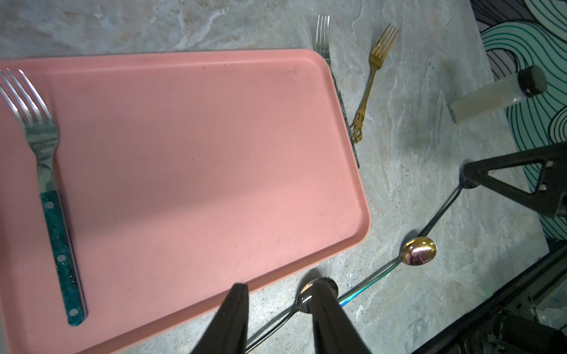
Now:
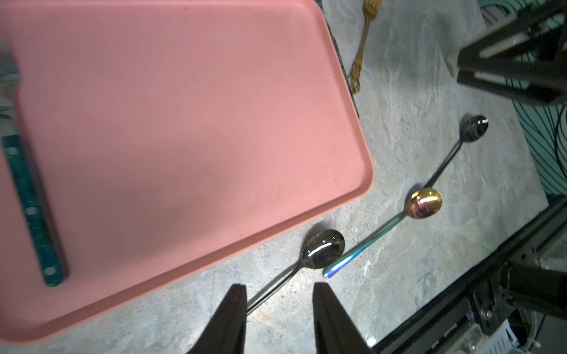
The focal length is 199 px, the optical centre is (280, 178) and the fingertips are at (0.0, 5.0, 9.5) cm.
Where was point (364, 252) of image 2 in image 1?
[357, 297]
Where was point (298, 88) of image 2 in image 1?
[302, 139]
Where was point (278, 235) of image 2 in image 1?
[276, 281]
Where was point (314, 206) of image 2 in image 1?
[311, 252]
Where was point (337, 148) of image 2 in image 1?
[336, 196]
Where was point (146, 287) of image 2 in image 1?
[154, 329]
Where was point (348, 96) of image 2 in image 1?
[350, 146]
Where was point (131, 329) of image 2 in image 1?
out of view
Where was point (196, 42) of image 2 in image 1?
[210, 99]
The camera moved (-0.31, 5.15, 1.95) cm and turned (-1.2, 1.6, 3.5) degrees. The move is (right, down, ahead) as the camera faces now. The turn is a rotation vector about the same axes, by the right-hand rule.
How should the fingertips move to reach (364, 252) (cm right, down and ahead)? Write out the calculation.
In image 1: (357, 297)
Lens distortion: small, but non-square pixels can throw off triangulation
Depth by eye ≈ 26.5 cm
Right of the camera ≈ 11.2 cm
Down from the camera ≈ 9.3 cm
Offset = (right, down, depth) - fingertips = (11.2, 9.3, 26.5) - (0.0, 5.0, 9.5) = (11.2, 4.3, 17.0) cm
Is that point where the fingertips would close? no
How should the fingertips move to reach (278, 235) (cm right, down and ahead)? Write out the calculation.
In image 1: (276, 281)
Lens distortion: small, but non-square pixels can throw off triangulation
Depth by eye ≈ 21.5 cm
Right of the camera ≈ -0.3 cm
Down from the camera ≈ 5.8 cm
Offset = (right, down, depth) - fingertips = (-0.3, 5.8, 21.5) - (0.0, 5.0, 9.5) = (-0.3, 0.8, 12.0) cm
Is that point where the fingertips would close? no
